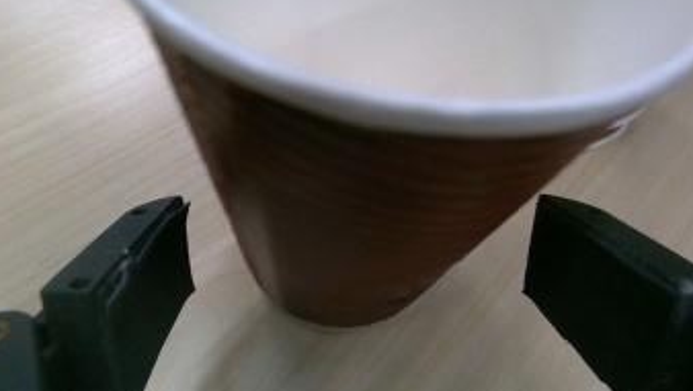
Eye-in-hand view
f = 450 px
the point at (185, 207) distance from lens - 94 millimeters
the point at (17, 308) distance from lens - 131 millimeters
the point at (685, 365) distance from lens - 68 millimeters
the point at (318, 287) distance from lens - 104 millimeters
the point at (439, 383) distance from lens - 136 millimeters
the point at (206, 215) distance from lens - 158 millimeters
